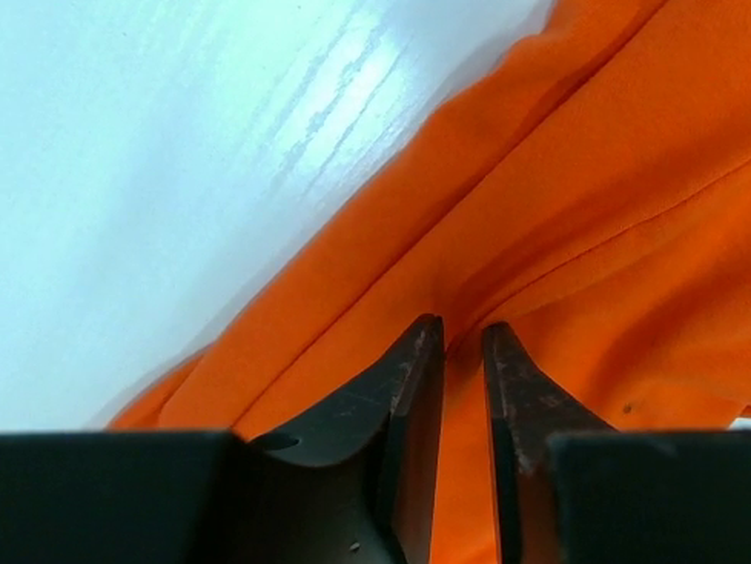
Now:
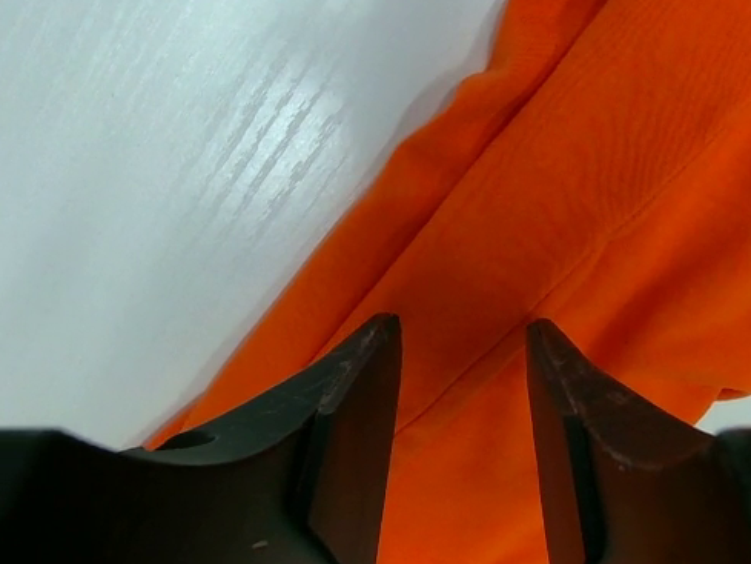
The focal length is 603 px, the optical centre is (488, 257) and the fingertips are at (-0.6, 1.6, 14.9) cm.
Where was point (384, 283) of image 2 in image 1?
[410, 258]
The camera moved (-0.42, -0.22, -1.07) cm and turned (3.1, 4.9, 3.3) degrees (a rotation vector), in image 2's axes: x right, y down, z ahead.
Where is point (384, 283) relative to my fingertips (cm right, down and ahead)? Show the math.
In image 1: (410, 258)
Lens distortion: small
With the camera's turn undone = (410, 258) rotated by (-3.1, -4.9, -3.3) degrees = (358, 297)
Disparity in x = 358 − 384 = -26 px
Pixels from centre = 358 − 488 = -130 px
Depth = (focal length × move right − pixels from centre × move ahead) ÷ disparity = (603 × (-0.42) − (-130) × (-1.07)) ÷ (-26) = (-253.26 − 139.1) ÷ (-26) = -392.36 ÷ (-26) = 15.1 cm
Right of the camera = (x − centre x) × depth ÷ focal length = (384 − 488) × 15.1 ÷ 603 = -2.6 cm
Down from the camera = (y − centre y) × depth ÷ focal length = (283 − 257) × 15.1 ÷ 603 = 0.7 cm
Offset = (right, down, depth) − fingertips = (-2.6, 0.7, 15.1) − (-0.6, 1.6, 14.9) = (-2.0, -0.9, 0.2) cm
Is that point where the fingertips would close? maybe
